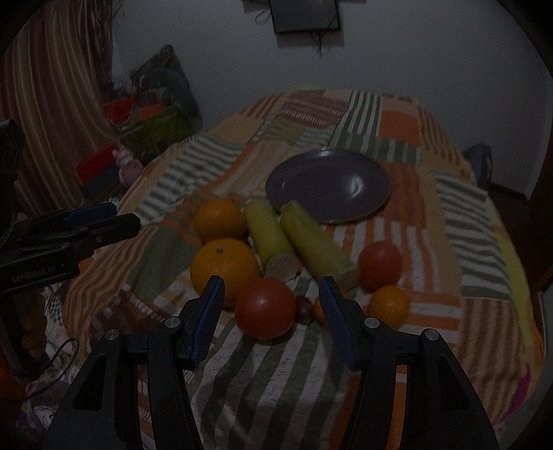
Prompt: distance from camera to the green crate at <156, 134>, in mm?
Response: ~1229 mm

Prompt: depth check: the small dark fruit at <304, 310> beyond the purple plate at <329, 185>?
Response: No

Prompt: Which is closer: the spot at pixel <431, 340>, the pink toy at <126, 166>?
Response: The spot at pixel <431, 340>

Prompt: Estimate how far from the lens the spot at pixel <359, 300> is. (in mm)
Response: ~174 mm

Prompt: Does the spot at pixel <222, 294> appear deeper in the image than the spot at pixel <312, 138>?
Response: No

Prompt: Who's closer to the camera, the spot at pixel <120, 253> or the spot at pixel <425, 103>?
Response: The spot at pixel <120, 253>

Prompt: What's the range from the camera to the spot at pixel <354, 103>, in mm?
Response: ~529 mm

